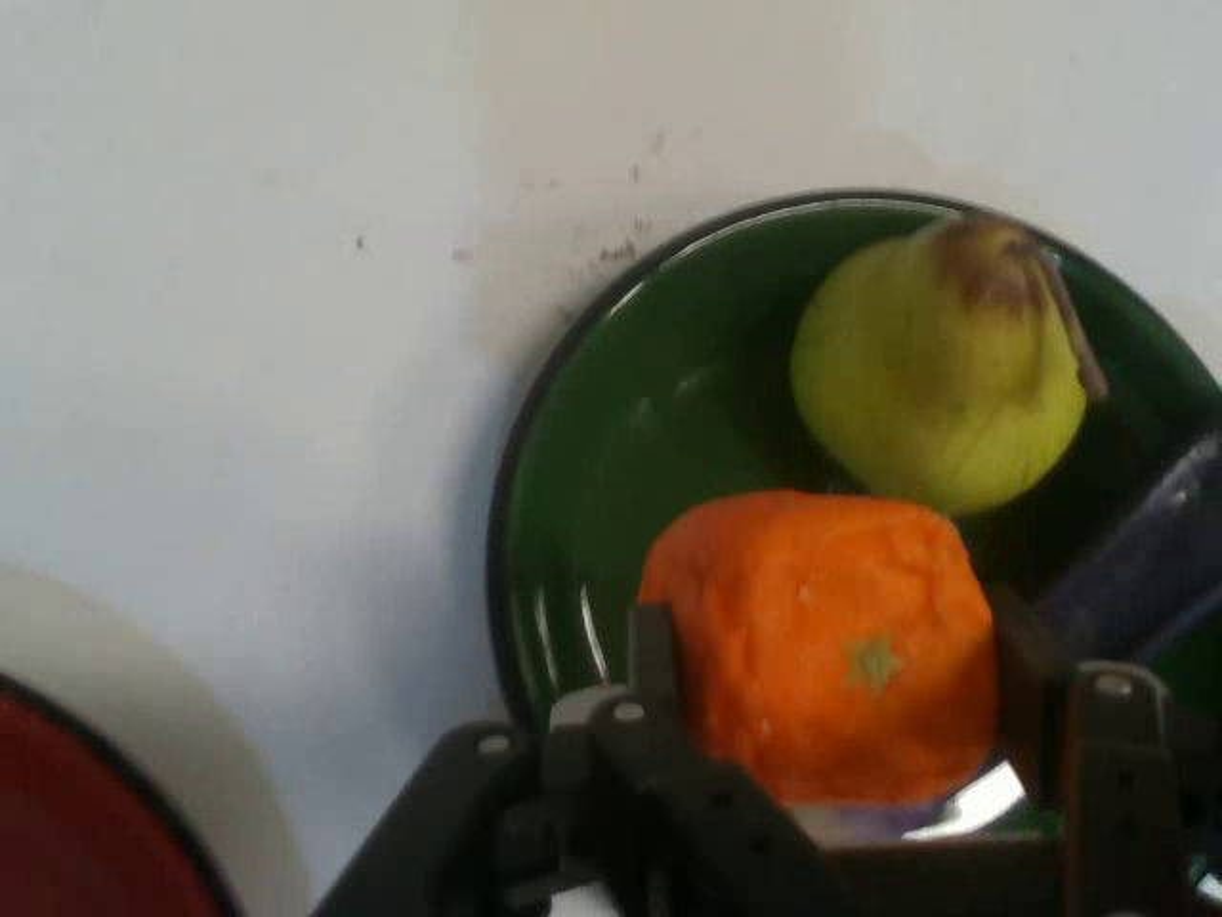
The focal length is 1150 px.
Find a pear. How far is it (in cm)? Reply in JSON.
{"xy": [936, 365], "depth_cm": 28.0}
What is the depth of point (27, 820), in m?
0.288
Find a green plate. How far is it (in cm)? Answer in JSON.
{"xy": [592, 497], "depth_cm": 32.7}
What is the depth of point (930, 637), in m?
0.163
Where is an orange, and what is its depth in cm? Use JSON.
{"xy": [825, 640], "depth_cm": 16.1}
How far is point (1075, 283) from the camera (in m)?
0.339
